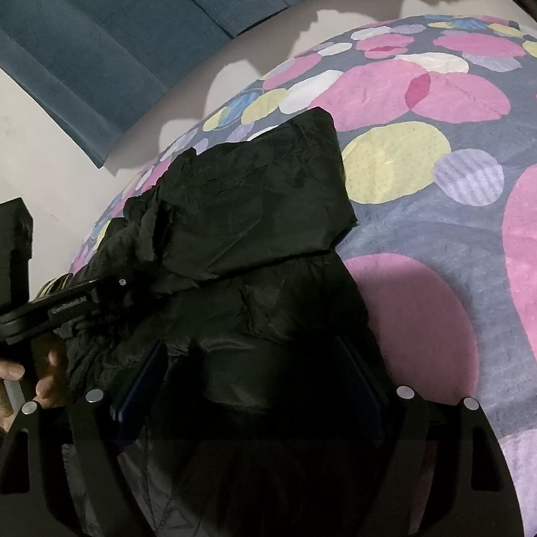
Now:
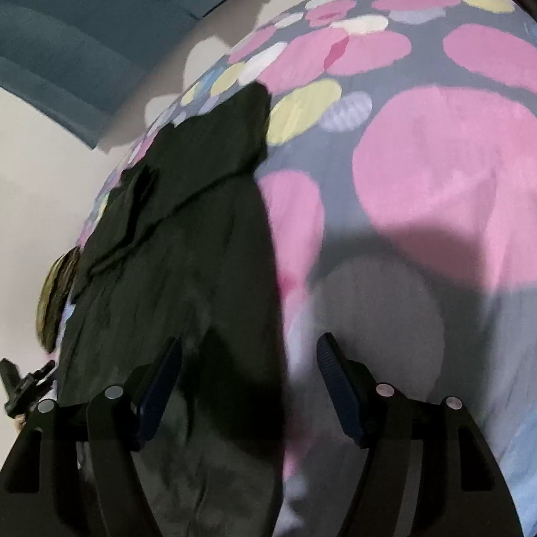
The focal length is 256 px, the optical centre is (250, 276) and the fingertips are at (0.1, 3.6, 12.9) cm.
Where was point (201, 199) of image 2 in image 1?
[250, 277]
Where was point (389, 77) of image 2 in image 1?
[513, 137]
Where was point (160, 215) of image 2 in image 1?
[178, 284]
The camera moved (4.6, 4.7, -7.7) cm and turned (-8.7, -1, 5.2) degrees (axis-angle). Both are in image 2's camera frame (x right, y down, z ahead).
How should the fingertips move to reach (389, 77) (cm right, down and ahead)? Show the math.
Same point in image 1: (513, 137)
Lens distortion: too large to triangulate
Depth ≈ 13.7 cm
Right of the camera ≈ 11.4 cm
Down from the camera ≈ -16.3 cm
Offset = (right, down, depth) − fingertips = (11.4, -16.3, 13.7) − (0.1, 3.6, 12.9) = (11.3, -19.9, 0.8) cm
Is that point where the fingertips would close? no
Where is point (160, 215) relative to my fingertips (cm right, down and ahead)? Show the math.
Same point in image 1: (178, 284)
Lens distortion: too large to triangulate
Depth ≈ 26.1 cm
Right of the camera ≈ -9.9 cm
Down from the camera ≈ -6.7 cm
Offset = (right, down, depth) − fingertips = (-9.9, -6.7, 26.1) − (0.1, 3.6, 12.9) = (-10.0, -10.3, 13.2) cm
Is that point where the fingertips would close? no
